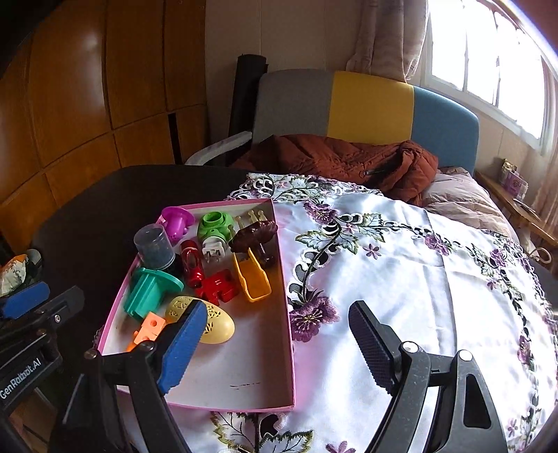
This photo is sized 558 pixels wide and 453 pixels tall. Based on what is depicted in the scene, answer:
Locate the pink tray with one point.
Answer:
(287, 348)

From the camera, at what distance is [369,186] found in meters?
0.624

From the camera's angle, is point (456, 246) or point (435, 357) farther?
point (456, 246)

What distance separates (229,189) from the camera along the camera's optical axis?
44.7 cm

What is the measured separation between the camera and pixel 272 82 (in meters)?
0.841

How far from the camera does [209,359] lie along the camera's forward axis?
17.4cm

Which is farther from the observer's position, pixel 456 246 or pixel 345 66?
pixel 345 66

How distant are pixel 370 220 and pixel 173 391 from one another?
0.380 m

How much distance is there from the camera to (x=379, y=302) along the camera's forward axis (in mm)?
228

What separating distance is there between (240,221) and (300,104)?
0.812 m

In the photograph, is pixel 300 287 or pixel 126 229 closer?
pixel 300 287

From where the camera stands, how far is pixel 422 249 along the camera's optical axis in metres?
0.304

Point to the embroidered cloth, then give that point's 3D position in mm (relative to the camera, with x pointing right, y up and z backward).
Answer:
(418, 278), at (202, -50, -257)

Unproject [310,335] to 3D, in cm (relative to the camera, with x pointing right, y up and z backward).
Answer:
(3.3, -9.1, -19.6)

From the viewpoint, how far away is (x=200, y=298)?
0.713ft

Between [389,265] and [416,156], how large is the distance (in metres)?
0.541

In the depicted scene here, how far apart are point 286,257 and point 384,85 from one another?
36.71 inches

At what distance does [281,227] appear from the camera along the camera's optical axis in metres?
0.331

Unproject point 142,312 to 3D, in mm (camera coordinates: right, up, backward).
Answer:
(-140, -71, -181)
